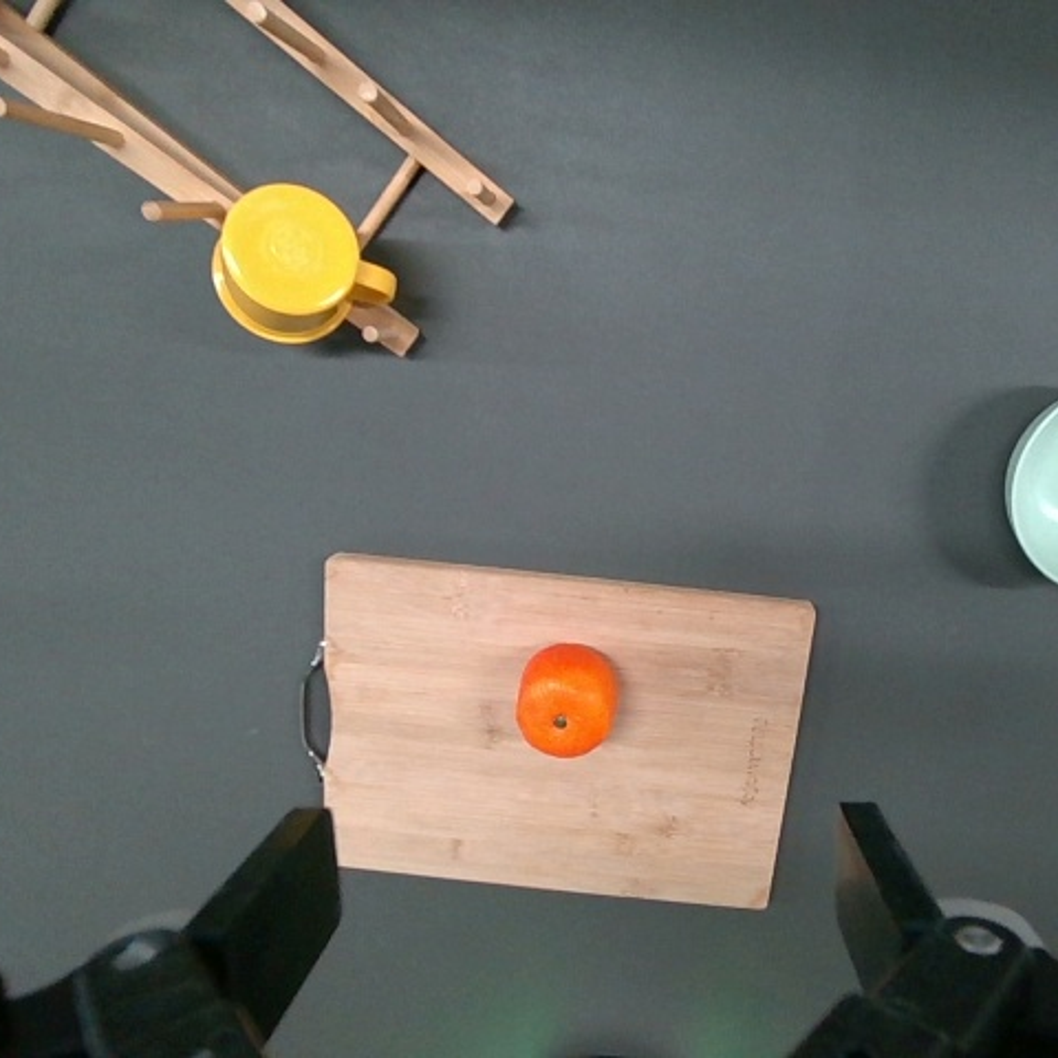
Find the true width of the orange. 0.063 m.
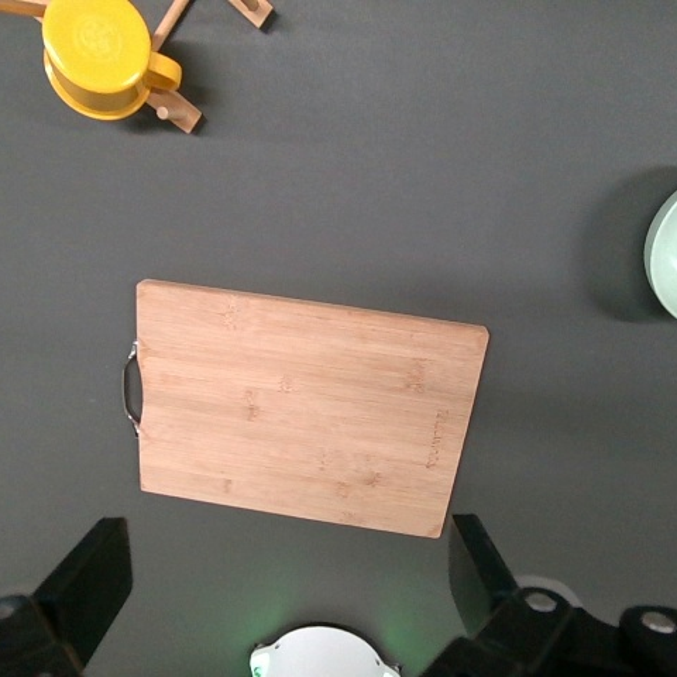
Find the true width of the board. 0.328 m.
